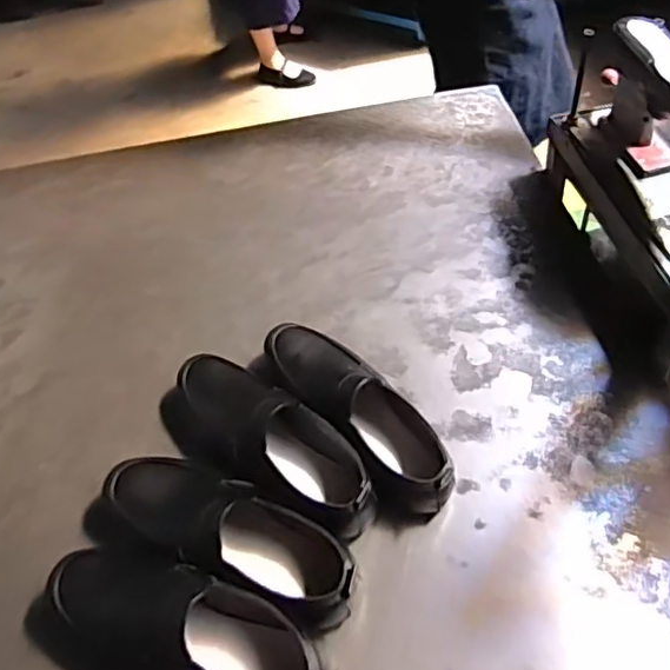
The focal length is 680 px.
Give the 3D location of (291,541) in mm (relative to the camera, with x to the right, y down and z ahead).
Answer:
(-35, 192, 758)

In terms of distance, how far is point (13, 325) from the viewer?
1.01 metres

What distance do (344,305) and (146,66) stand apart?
209.8cm

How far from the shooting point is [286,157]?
3.783 ft

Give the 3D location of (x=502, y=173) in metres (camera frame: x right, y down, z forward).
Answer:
(0.282, -0.275, 1.072)

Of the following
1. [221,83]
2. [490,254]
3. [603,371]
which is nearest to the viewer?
[603,371]

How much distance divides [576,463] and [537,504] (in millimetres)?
68

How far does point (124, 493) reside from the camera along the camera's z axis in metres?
0.79

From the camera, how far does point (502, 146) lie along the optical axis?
1.13m

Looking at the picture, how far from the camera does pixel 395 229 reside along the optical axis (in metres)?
1.03

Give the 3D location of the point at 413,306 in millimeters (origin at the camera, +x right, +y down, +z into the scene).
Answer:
(114, -50, 940)

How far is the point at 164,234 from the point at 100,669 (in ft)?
1.82

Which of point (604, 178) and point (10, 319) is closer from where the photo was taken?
point (604, 178)

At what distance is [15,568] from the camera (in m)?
0.81

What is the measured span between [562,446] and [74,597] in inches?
20.64

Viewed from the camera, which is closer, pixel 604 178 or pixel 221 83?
pixel 604 178

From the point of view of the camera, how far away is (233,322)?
0.96 m

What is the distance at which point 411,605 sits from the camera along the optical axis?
75.3cm

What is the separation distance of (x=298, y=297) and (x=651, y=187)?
522 millimetres

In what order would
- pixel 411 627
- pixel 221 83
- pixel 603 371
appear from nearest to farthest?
1. pixel 411 627
2. pixel 603 371
3. pixel 221 83

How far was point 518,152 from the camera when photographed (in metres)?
1.11

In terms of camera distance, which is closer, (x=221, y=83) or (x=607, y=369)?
(x=607, y=369)

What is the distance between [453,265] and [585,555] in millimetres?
412
